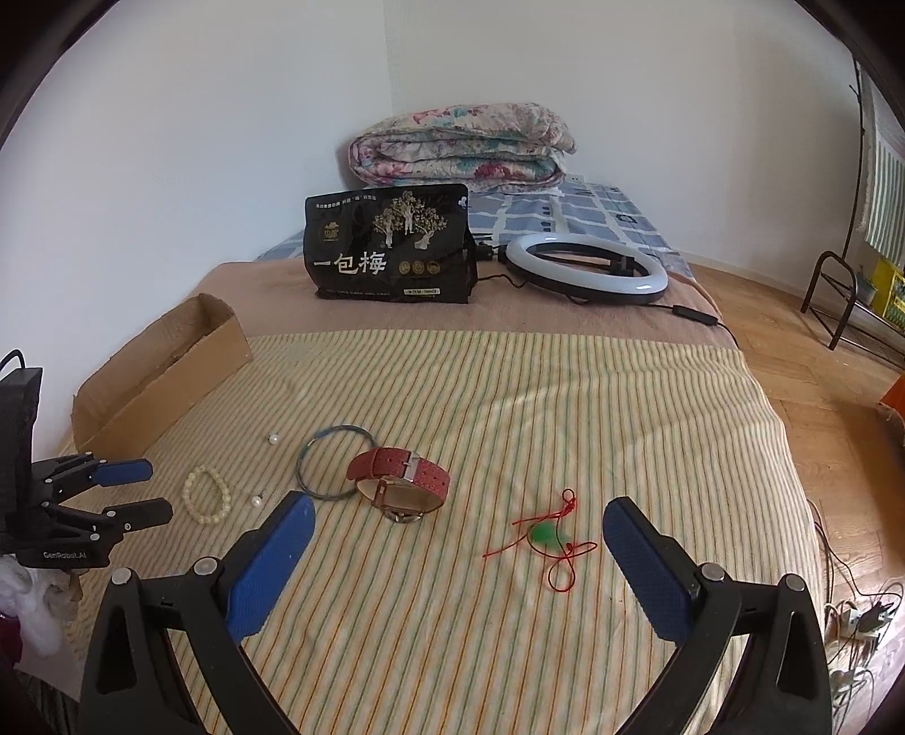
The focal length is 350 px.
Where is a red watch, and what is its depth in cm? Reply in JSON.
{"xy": [410, 483], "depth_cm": 19.4}
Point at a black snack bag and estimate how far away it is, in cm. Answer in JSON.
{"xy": [397, 243], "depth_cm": 40.9}
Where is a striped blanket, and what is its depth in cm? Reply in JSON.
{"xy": [391, 628], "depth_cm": 16.9}
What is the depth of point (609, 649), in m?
0.146
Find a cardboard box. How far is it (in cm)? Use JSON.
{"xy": [196, 345], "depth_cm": 29.7}
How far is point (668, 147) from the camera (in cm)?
102.2
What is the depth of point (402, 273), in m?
0.417
